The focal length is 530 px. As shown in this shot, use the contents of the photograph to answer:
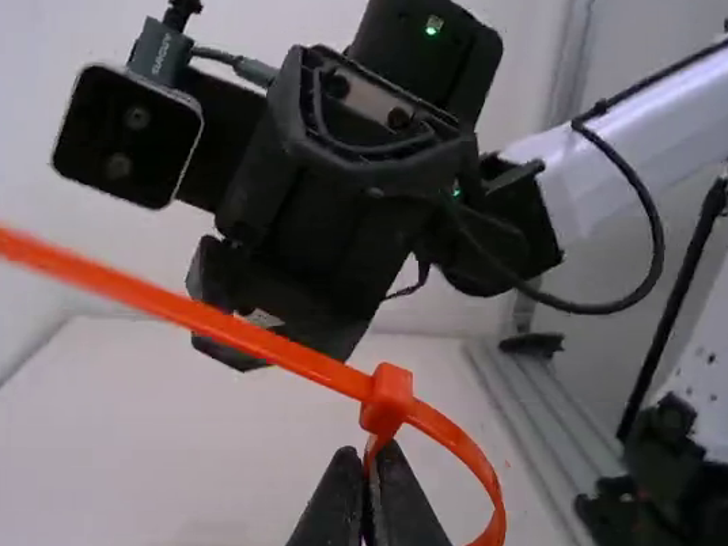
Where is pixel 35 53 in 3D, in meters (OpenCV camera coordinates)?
(-0.489, -0.327, 0.785)

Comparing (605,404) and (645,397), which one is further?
(605,404)

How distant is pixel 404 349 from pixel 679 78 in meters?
0.680

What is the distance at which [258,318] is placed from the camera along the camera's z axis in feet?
0.604

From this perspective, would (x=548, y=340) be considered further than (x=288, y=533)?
Yes

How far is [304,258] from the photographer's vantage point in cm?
19.3

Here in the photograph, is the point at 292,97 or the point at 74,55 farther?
the point at 74,55

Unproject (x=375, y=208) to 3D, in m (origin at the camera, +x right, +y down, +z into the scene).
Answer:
(0.004, -0.023, 0.186)

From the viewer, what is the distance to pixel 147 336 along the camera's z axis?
87.1 cm

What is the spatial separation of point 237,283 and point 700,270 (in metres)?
0.820

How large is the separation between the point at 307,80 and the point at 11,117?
2.497 ft

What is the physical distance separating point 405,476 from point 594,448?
65.9 cm

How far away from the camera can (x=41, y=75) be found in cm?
79.4

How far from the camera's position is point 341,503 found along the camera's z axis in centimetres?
6.9

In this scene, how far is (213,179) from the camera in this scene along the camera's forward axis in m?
0.200

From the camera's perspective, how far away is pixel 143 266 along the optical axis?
90.6 cm

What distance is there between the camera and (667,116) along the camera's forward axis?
28.6cm

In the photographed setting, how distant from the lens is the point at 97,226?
0.876m

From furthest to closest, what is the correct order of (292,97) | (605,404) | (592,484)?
(605,404) > (592,484) > (292,97)

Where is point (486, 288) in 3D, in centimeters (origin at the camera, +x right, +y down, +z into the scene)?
(6.7, 0.9, 29.0)

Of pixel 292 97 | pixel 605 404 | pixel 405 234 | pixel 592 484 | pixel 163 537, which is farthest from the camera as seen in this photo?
pixel 605 404

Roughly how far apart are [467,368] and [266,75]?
736mm

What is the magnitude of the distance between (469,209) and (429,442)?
493mm
